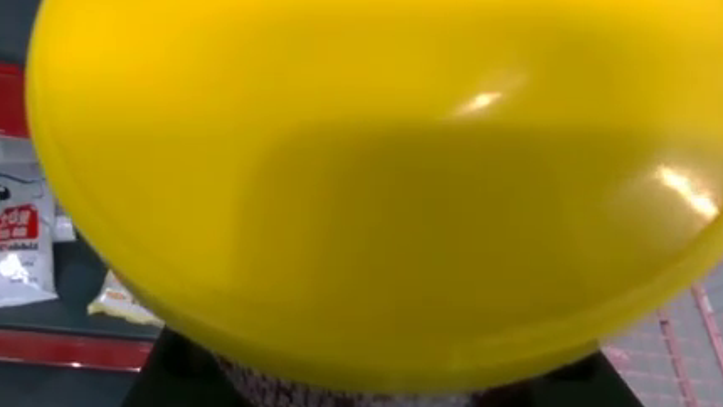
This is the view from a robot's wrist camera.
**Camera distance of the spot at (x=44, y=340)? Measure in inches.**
Along the camera's viewing axis, the spot at (x=44, y=340) is 23.7 inches out.

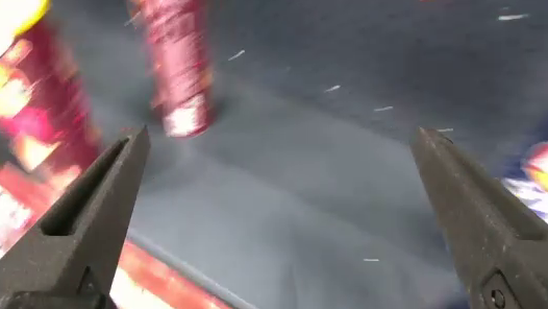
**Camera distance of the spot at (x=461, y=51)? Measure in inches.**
Along the camera's viewing axis, the spot at (x=461, y=51) is 14.5 inches out.

